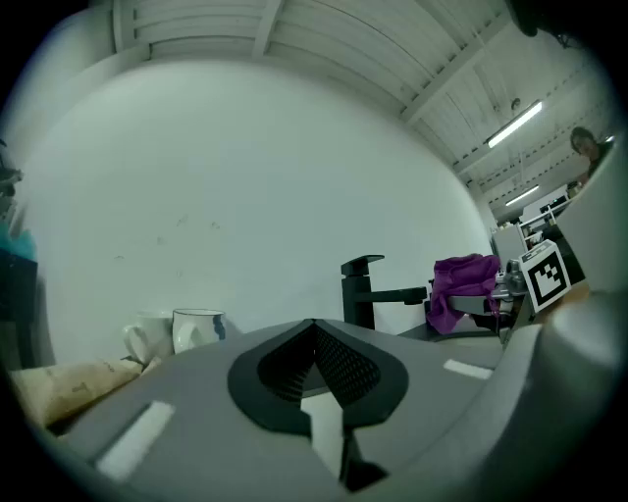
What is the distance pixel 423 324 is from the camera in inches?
15.11

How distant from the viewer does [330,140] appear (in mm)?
496

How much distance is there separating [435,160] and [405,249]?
1415 millimetres

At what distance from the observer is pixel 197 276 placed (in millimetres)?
224

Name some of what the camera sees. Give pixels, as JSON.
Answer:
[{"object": "faucet", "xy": [365, 291]}]

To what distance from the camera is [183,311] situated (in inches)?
7.41

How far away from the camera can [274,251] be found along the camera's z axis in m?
0.292

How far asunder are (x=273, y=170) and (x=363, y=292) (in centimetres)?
36.0

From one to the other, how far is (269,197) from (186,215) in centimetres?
18.2

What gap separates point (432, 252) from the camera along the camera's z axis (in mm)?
523

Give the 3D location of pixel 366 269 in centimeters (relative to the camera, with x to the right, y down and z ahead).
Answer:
(9.9, 3.9, 27.2)

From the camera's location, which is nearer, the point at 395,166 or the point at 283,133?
the point at 283,133

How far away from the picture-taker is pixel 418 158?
862 mm

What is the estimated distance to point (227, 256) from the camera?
25.5cm

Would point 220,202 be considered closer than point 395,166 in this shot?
Yes

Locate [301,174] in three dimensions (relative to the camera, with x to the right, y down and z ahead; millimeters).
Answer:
(-36, -208, 385)

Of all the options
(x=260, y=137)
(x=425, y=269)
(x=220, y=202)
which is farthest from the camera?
(x=425, y=269)

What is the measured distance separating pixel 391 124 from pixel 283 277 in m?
1.497
